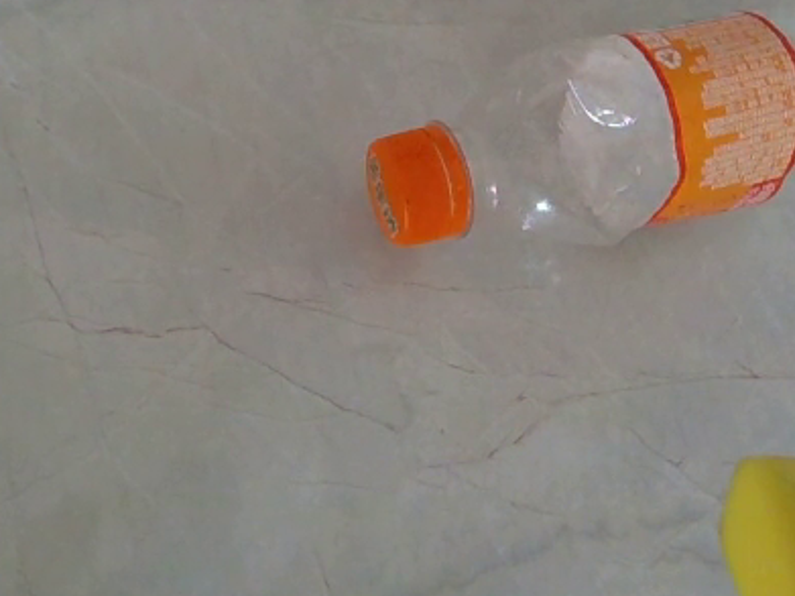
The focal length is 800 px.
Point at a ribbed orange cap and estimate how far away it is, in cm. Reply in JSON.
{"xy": [419, 180], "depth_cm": 20.3}
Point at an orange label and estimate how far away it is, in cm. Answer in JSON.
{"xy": [730, 76], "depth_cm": 20.6}
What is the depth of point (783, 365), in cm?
24.6
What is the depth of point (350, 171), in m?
0.245
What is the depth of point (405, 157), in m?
0.206
